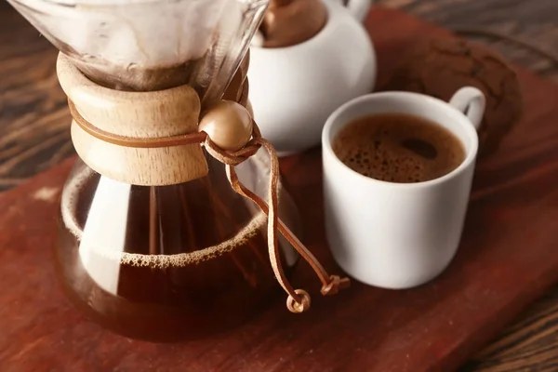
Prompt: Jaw opening for the white ceramic cup? (Unit: metres) Answer in a sentence.
Response: I'd estimate 0.082 meters.

Prompt: Let me know whether the wooden bead exceeds 0.05 meters in width. Yes or no?
Response: No

Prompt: Camera distance of the wooden bead? (Unit: metres) Answer in a sentence.
Response: I'd estimate 0.475 meters.

